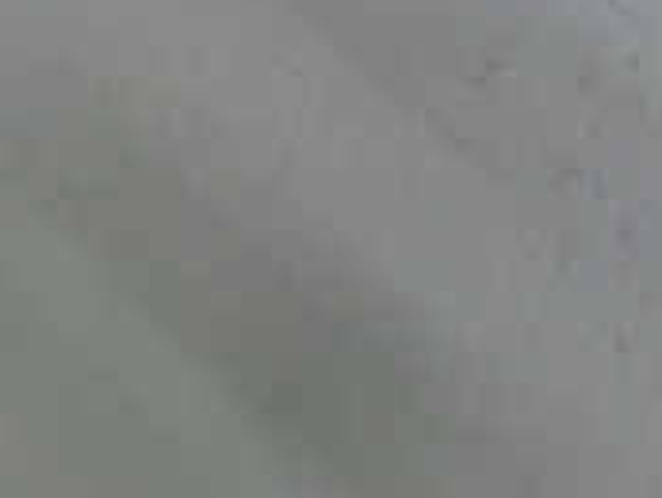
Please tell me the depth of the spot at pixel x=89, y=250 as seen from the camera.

Approximately 17.0 cm.

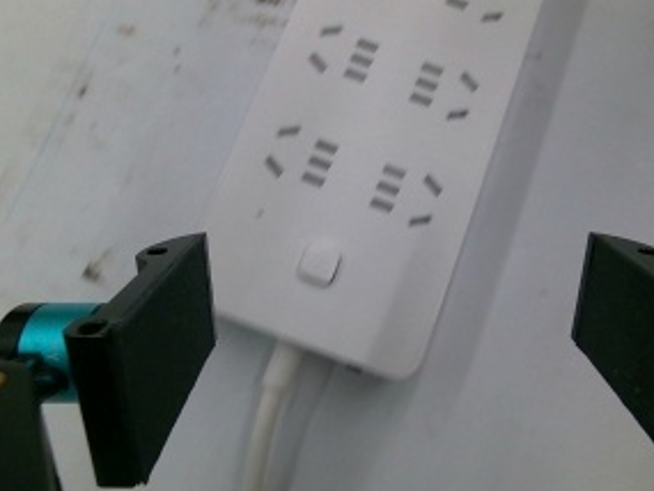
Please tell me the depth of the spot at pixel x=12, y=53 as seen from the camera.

Approximately 21.3 cm.

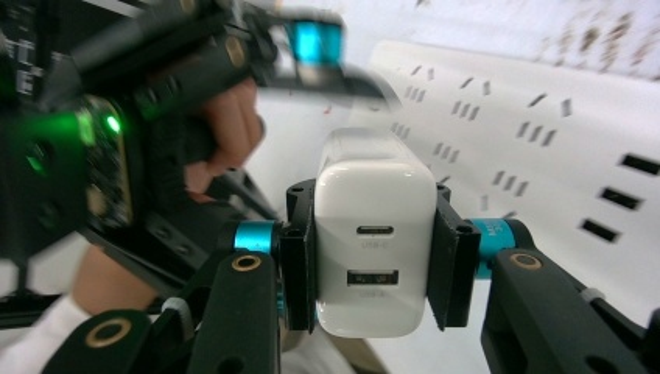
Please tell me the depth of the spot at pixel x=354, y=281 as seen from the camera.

Approximately 8.9 cm.

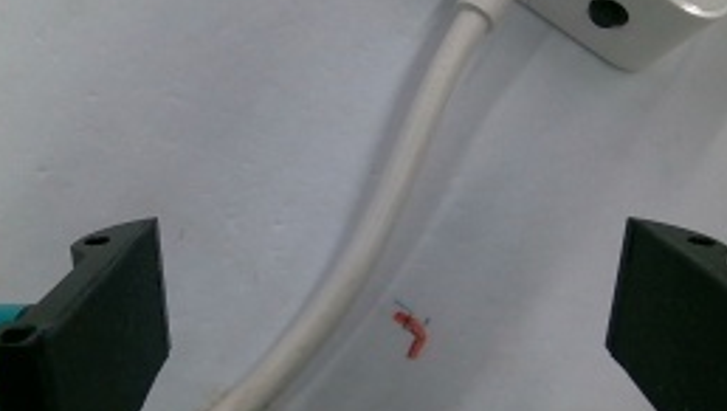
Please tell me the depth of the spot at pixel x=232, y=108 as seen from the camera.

Approximately 14.4 cm.

